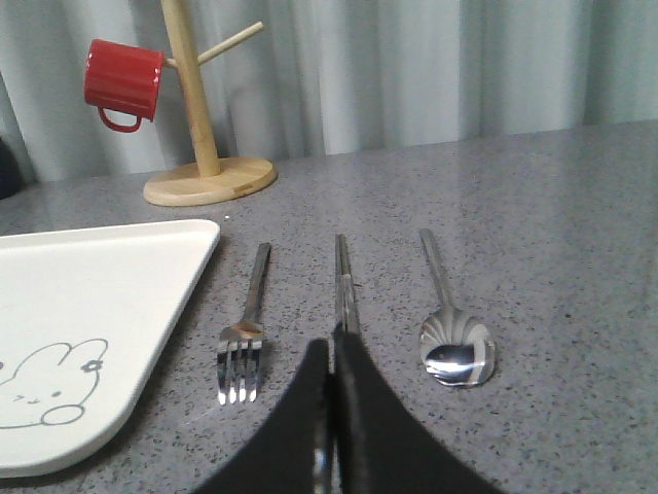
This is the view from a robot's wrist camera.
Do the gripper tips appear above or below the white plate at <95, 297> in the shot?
Below.
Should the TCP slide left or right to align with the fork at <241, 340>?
Left.
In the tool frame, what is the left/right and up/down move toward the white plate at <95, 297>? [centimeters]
16.5 centimeters to the left; 9.5 centimeters down.
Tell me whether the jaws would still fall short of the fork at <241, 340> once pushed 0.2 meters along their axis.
No.
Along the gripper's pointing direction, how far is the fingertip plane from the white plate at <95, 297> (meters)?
0.218 meters.
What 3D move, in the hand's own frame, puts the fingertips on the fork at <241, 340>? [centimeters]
4.8 centimeters to the left; 7.3 centimeters down; 13.0 centimeters forward.
